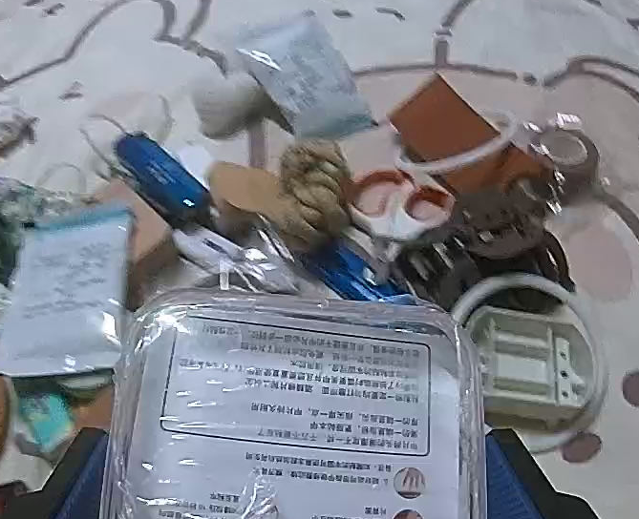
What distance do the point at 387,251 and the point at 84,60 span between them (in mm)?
337

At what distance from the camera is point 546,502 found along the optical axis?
84 millimetres

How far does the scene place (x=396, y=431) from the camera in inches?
4.35

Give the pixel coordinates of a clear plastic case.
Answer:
[295,468]

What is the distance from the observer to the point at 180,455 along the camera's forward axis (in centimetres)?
10.3

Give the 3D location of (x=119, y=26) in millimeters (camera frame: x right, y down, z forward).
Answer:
(-187, -224, 508)

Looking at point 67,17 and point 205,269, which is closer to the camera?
point 205,269

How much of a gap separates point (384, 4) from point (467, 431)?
1.611 feet

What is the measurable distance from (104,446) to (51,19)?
0.580 metres

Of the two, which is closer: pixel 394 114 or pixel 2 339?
pixel 2 339

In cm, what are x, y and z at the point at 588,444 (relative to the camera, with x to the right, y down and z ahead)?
(12.4, 8.3, 24.0)

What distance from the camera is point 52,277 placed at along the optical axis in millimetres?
279

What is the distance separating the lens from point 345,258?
31.4 cm

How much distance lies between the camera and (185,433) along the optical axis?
0.343 ft

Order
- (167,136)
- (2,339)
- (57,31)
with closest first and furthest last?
(2,339), (167,136), (57,31)

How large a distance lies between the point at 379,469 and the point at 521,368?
0.171 m

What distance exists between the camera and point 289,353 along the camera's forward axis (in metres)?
0.114

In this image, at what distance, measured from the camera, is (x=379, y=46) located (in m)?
0.468
